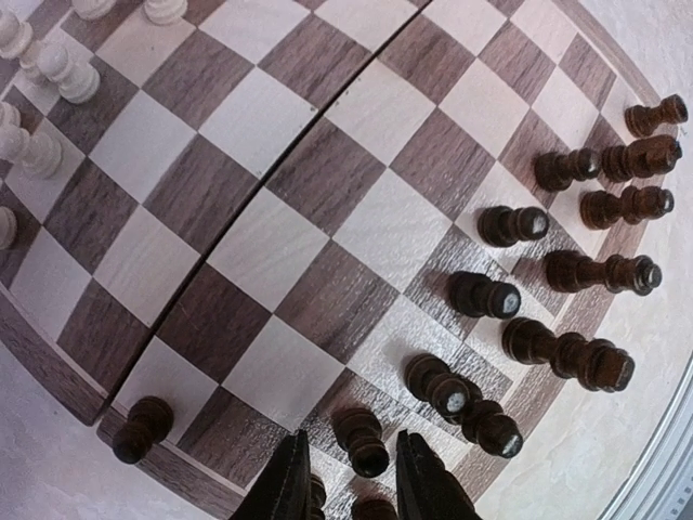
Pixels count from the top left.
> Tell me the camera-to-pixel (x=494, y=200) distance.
about 13.2 centimeters
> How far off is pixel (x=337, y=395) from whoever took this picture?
about 12.4 centimeters
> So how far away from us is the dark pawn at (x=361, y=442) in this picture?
about 10.6 centimeters
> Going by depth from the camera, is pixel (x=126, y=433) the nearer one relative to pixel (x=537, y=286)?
yes
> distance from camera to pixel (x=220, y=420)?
about 11.8 centimeters
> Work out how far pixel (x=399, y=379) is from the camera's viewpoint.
about 12.8 centimeters
